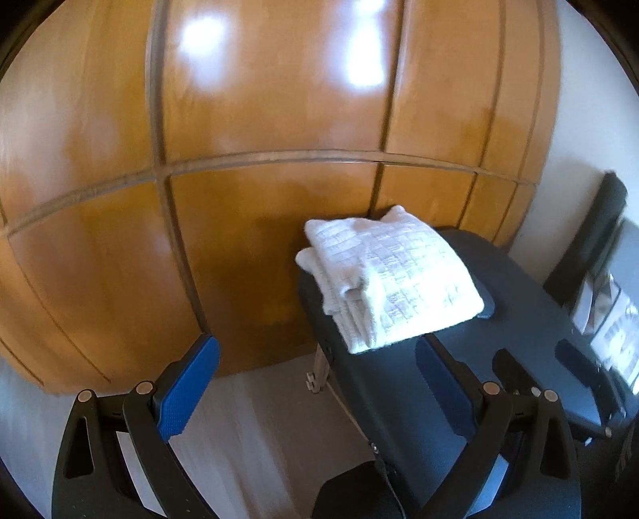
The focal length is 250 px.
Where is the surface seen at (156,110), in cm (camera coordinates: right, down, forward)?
(-21.7, -21.2, 22.9)

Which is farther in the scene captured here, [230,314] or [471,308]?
[230,314]

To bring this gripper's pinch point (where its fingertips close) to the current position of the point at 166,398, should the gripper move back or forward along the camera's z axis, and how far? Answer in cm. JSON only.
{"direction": "back", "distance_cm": 7.2}

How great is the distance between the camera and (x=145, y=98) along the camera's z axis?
0.209 metres

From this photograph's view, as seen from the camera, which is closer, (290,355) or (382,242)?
(382,242)

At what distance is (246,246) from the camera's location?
441mm

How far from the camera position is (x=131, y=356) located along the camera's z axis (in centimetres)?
46.5

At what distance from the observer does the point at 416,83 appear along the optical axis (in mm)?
354

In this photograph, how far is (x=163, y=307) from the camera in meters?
0.430

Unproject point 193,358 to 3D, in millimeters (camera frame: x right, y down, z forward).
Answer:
(-46, 35, 80)

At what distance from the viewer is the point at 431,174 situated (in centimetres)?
52.1

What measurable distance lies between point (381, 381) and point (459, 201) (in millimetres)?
610

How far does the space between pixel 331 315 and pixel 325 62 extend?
1.283 feet

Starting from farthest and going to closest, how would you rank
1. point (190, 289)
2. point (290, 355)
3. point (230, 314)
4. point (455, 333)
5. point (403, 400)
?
point (290, 355)
point (230, 314)
point (190, 289)
point (455, 333)
point (403, 400)

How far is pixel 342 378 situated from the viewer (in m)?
0.315

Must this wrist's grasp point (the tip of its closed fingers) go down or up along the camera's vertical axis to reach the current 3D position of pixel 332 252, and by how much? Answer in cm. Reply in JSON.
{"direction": "up", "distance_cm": 5.4}

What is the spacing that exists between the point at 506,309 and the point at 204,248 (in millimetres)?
581

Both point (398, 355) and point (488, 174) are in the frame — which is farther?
point (488, 174)

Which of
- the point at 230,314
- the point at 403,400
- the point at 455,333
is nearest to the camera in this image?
the point at 403,400

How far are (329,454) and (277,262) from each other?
0.554 m

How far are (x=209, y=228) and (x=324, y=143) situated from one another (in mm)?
240

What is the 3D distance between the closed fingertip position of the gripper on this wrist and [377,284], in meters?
0.186

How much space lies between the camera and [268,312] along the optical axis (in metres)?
0.581

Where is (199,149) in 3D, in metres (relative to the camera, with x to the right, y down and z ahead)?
(-0.168, -0.170, 0.297)

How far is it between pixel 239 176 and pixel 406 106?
13.70 inches

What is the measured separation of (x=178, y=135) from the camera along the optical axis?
10.58 inches

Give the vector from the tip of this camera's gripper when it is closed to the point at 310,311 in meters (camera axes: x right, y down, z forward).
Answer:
(-0.010, 0.040, 0.275)
